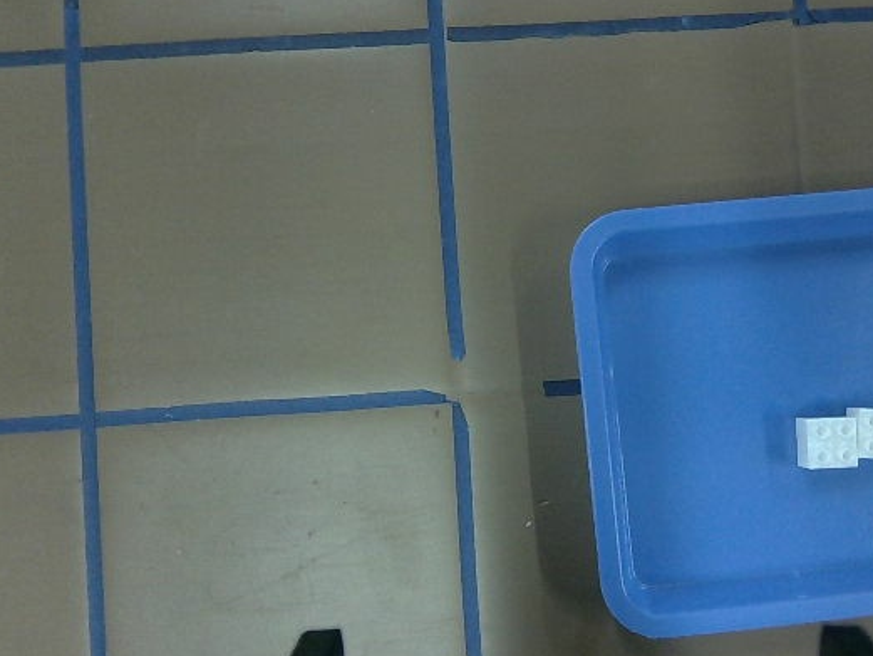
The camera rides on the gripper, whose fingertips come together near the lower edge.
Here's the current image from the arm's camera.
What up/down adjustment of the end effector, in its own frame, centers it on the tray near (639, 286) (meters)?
0.06 m up
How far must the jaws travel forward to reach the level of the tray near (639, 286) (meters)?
roughly 0.36 m
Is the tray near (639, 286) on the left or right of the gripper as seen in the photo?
right
